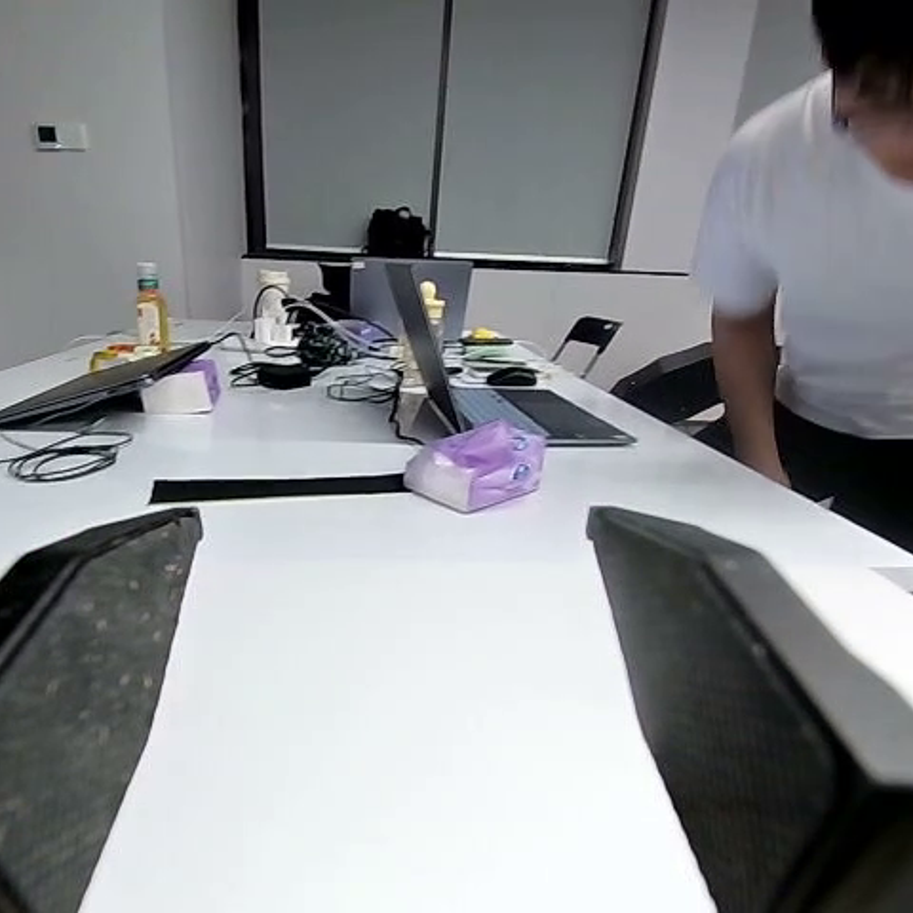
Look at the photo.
Tell me whether the purple tissue pack at <484, 466> is left or right of the black strip at <200, 489> in the image.
Right

Based on the image, is the purple tissue pack at <484, 466> more than 10 cm across?
No

